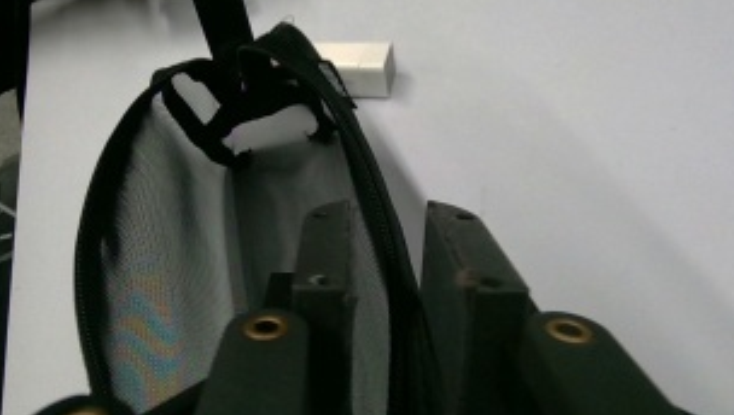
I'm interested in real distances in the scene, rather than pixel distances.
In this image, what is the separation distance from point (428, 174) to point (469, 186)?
0.058 ft

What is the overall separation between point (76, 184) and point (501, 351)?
0.252 meters

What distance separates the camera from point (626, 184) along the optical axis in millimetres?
199

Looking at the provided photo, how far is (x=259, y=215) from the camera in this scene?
0.217 meters

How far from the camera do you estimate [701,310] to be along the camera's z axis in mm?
169

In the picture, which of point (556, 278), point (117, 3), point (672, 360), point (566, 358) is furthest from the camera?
point (117, 3)

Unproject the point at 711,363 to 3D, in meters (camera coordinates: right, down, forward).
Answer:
(0.101, 0.046, 0.160)

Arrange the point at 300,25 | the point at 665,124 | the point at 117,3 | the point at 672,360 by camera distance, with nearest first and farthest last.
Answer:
the point at 672,360 → the point at 665,124 → the point at 300,25 → the point at 117,3

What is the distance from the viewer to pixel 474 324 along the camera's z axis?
7.5 centimetres

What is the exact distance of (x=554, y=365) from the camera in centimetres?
6.4

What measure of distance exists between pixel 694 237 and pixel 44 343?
249mm

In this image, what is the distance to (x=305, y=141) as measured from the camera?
0.758ft

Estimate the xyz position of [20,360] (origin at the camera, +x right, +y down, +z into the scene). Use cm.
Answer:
(-14.2, 6.3, 20.6)

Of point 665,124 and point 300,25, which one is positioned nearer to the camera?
point 665,124

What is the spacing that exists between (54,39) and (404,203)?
29.3 cm

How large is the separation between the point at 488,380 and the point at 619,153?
0.526ft

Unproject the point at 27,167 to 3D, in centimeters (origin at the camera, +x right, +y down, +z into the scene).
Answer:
(-18.7, -2.2, 27.7)

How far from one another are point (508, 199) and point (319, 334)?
0.473 feet

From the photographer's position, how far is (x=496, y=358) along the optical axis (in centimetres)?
7.5

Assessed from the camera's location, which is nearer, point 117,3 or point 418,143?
point 418,143

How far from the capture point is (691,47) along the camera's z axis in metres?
0.231

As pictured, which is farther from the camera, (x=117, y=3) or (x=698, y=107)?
(x=117, y=3)

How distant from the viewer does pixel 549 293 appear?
7.10 inches
